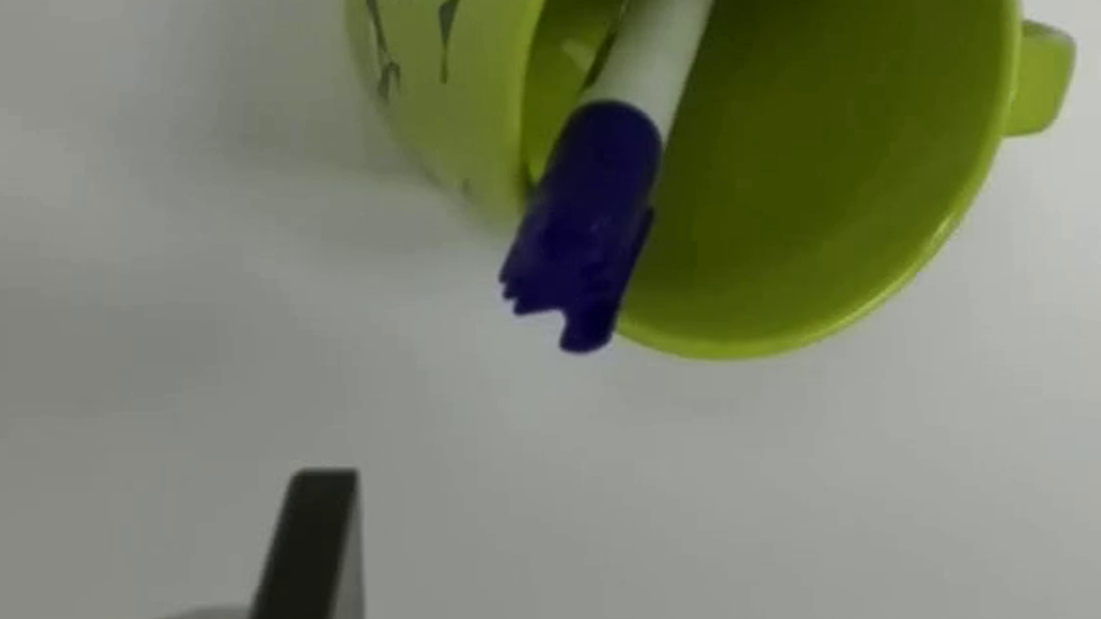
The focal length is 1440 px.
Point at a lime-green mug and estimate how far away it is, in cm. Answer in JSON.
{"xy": [874, 63], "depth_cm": 23.7}
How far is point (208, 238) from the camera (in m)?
0.28
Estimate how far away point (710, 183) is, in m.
0.26
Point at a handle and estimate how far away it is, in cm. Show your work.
Pixel: (1049, 53)
Edges: (1032, 133), (1052, 27)
Size in the image = sqrt((1052 - 1032)^2 + (133 - 27)^2) = 108 px
Actual size ≈ 1.8 cm
Depth = focal length * actual size / size in the image = 1440 * 1.8 / 108 = 24.0 cm
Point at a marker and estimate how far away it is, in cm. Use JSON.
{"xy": [586, 220], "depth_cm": 19.0}
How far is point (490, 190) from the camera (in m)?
0.21
